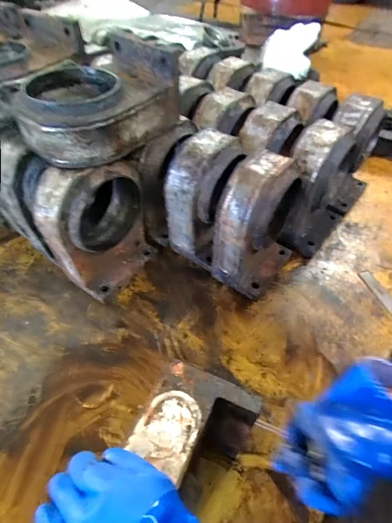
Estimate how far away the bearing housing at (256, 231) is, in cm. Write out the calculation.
Edges: (267, 151), (248, 297)
Real size ≈ 34.1 cm
Apparent size = √((267 - 248)² + (297 - 151)²) = 147 px
Focal length ≈ 320 px
Distance from the camera = focal length · real size / apparent size = 320 · 34.1 / 147 = 74.2 cm
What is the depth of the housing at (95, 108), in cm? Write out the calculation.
Edges: (23, 138), (179, 53)
Real size ≈ 36.4 cm
Apparent size = √((179 - 23)² + (138 - 53)²) = 178 px
Distance from the camera = focal length · real size / apparent size = 320 · 36.4 / 178 = 65.4 cm
